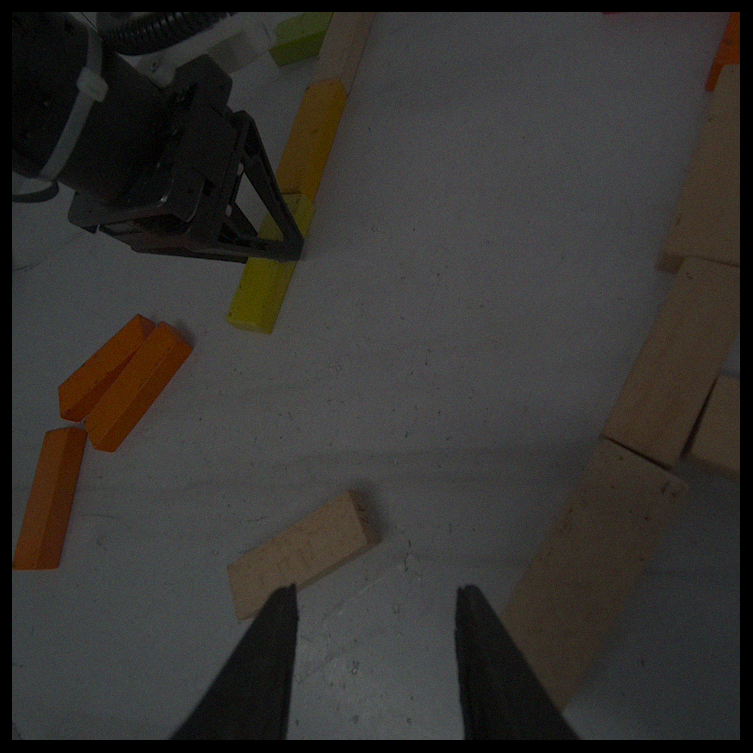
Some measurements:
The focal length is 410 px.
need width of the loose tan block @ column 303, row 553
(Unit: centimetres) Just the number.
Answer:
2.7
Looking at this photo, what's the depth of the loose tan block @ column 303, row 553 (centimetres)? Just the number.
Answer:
18.8
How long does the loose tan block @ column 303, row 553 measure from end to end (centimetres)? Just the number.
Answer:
7.7
